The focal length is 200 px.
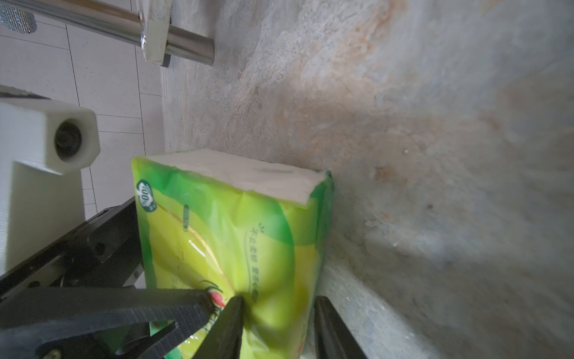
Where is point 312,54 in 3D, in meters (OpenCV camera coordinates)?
(0.020, -0.074, 0.119)

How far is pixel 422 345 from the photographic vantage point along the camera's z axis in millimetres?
86

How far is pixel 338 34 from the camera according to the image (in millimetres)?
104

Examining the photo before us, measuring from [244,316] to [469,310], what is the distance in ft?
0.294

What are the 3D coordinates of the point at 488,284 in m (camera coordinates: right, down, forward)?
(0.071, 0.030, 0.068)

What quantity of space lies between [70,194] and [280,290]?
0.473ft

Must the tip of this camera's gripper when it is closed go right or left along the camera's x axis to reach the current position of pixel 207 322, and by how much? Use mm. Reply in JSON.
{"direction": "left", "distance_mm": 40}

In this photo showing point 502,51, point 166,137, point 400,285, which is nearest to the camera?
point 502,51

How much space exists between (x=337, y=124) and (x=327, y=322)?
0.286 ft

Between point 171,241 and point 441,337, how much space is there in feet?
0.467

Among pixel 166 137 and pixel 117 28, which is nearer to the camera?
pixel 117 28

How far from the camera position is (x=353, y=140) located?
0.337 ft

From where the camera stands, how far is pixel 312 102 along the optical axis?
12.2 cm

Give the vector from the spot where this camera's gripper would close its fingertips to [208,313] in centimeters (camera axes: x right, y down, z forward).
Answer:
(-3.9, 1.3, 1.5)

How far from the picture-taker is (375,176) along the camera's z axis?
0.312 ft

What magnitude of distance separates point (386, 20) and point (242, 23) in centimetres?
13.9

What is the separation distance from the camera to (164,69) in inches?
18.56

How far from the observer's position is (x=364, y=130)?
0.098 meters

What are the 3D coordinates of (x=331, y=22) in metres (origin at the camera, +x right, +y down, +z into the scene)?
(0.028, -0.082, 0.106)

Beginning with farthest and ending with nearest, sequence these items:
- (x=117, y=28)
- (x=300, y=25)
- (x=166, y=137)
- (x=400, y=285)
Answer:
(x=166, y=137) → (x=117, y=28) → (x=300, y=25) → (x=400, y=285)

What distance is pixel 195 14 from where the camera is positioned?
0.889 ft

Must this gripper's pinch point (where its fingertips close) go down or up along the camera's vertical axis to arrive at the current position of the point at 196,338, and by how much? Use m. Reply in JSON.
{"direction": "down", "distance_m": 0.039}

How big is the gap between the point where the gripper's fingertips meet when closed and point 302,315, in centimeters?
1.4

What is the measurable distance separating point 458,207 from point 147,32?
0.253 meters

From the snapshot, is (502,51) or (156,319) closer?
(502,51)

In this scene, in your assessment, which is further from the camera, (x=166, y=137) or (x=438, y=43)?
(x=166, y=137)

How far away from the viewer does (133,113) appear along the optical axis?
563 mm
